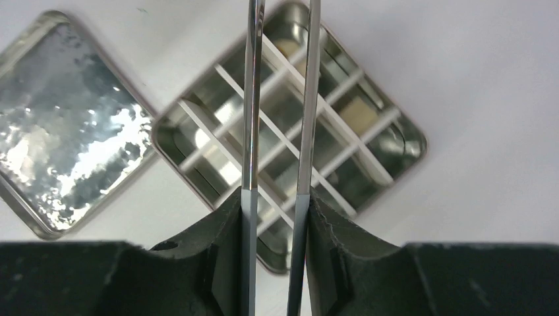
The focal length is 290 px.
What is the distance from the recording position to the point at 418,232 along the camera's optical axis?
0.982 ft

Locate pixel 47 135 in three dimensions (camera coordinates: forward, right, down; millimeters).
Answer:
(309, -253, -26)

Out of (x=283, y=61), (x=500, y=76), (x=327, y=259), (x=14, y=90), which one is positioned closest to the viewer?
(x=327, y=259)

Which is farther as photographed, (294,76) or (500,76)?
(500,76)

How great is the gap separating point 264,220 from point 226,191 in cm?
6.8

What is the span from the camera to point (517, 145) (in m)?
0.290

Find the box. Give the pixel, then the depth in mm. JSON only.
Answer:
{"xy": [395, 158], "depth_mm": 283}

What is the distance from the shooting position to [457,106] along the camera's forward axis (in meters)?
0.291

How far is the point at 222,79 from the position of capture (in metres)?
0.294

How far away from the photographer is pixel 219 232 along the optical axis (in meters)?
0.086

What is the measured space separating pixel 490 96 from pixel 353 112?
0.154 metres

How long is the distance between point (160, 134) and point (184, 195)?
0.250 feet

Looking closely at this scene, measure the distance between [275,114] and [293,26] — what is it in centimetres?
9.3

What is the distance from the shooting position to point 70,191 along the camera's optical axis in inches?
12.22

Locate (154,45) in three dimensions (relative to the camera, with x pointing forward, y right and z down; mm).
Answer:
(302, -131, -121)

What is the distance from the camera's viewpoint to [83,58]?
30.3cm

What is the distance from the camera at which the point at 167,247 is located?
7.0 centimetres

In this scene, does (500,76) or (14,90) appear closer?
(500,76)
